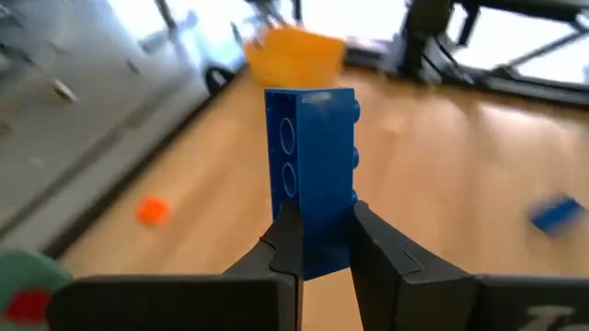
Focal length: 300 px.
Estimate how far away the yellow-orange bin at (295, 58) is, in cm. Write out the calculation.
Actual span ~ 21.9 cm
Edge pixels: (245, 55), (341, 59)
Apparent span = sqrt((341 - 245)**2 + (59 - 55)**2) = 96 px
Depth = focal length * actual span / apparent span = 300 * 21.9 / 96 = 68.4 cm
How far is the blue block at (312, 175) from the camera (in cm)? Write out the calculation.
Actual span ~ 6.2 cm
Edge pixels: (312, 90), (314, 277)
Apparent span = sqrt((314 - 312)**2 + (277 - 90)**2) = 187 px
Depth = focal length * actual span / apparent span = 300 * 6.2 / 187 = 9.9 cm
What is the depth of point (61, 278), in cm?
34.9
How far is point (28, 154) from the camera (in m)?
1.845
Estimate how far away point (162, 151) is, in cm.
55.2
